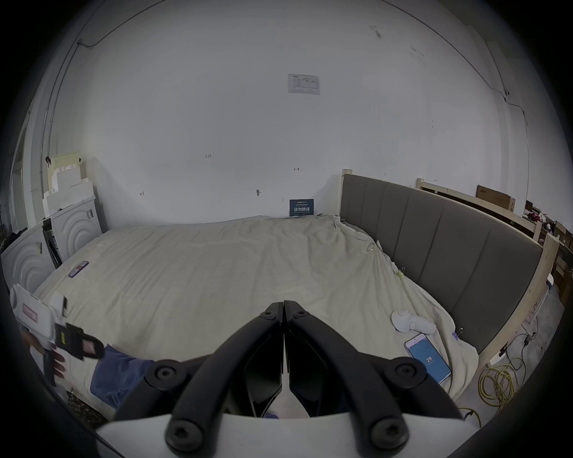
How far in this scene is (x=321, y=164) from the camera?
113.5 centimetres

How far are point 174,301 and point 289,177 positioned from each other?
99.9 cm

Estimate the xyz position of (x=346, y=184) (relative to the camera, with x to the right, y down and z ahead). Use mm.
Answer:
(386, -295, 1036)

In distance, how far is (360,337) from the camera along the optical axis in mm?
330

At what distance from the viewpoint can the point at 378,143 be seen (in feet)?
3.614

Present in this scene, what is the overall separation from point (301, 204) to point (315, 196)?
120 millimetres

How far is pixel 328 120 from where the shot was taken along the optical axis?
3.338 ft

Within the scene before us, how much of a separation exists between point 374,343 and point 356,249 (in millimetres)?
429

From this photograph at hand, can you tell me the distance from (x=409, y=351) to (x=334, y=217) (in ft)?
2.977

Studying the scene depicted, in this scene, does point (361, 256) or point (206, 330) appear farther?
point (361, 256)

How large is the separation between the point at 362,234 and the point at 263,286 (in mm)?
519

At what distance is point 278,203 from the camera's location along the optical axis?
1207 millimetres

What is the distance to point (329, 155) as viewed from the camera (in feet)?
3.658

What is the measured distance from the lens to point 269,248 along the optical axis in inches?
29.03

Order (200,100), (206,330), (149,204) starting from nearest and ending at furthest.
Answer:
1. (206,330)
2. (200,100)
3. (149,204)

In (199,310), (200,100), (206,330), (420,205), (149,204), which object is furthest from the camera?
(149,204)

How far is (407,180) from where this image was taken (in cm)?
123.6

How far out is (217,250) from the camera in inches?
28.74

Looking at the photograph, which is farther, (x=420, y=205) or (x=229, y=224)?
(x=229, y=224)

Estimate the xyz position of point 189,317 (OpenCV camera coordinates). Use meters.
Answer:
(-0.274, 0.247, 0.382)

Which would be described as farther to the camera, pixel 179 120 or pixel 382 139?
pixel 382 139

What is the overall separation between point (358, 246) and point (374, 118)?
41.84 inches

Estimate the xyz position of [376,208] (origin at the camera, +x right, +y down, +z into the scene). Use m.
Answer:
(0.407, -0.095, 0.697)
